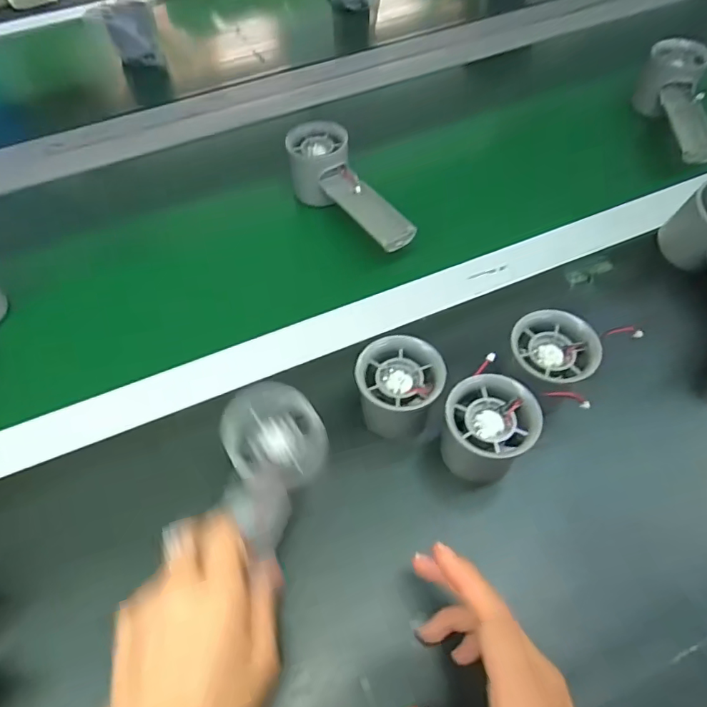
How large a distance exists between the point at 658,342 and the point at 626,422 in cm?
6.8

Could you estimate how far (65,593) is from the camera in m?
0.31

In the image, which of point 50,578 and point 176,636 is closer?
point 176,636

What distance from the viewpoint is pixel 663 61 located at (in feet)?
1.81

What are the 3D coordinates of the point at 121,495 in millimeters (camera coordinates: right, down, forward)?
(-162, 100, 344)

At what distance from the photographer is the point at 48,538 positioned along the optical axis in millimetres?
322

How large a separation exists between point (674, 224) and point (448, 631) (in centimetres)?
37.5

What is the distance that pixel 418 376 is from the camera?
0.33m

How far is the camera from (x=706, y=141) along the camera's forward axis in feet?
1.67

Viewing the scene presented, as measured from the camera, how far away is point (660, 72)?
55.3 centimetres

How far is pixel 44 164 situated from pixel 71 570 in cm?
44.4

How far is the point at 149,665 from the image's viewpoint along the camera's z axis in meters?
0.22

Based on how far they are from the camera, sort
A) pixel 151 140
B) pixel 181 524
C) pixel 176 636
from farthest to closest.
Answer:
pixel 151 140 → pixel 181 524 → pixel 176 636

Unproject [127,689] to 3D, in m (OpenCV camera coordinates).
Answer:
(-0.103, 0.154, 0.219)

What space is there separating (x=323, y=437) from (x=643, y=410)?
0.27m

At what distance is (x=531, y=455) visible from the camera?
42.9 cm

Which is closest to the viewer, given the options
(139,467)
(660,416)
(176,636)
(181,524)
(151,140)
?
(176,636)

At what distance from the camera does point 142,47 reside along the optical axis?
653mm

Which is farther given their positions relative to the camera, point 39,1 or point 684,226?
point 39,1

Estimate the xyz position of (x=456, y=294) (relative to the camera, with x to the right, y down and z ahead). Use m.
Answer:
(0.086, -0.048, 0.434)

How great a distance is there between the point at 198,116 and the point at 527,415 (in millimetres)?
501

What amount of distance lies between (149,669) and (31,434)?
0.23 metres

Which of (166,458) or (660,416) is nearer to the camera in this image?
(166,458)
